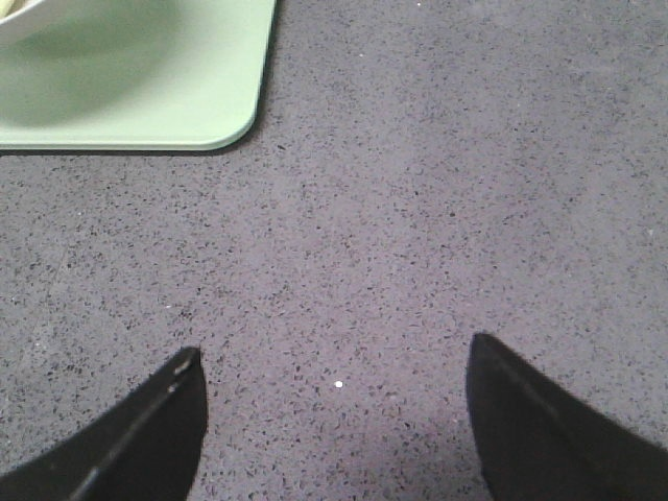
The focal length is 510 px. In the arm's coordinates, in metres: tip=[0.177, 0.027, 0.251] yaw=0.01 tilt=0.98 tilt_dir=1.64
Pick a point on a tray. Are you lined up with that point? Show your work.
Tray: at (126, 73)
Where the gripper would land if lowered straight down: (371, 492)
Offset right in the picture ≈ -0.174 m
Offset up in the picture ≈ 0.297 m
Picture right, in the arm's axes = (cos(yaw), sin(yaw)) = (cos(0.01), sin(0.01)) = (1.000, 0.010)
Picture up, in the arm's axes = (-sin(yaw), cos(yaw)) = (-0.010, 1.000)
Move = offset right * picture right + offset up * picture up = -0.174 * (1.000, 0.010) + 0.297 * (-0.010, 1.000) = (-0.177, 0.295) m
Target = tip + move = (0.177, 0.027) + (-0.177, 0.295) = (0.000, 0.322) m
Distance to move = sqrt((-0.177)^2 + 0.295^2) = 0.344 m
Lined up (within 0.02 m)? 0.344 >= 0.02, so no
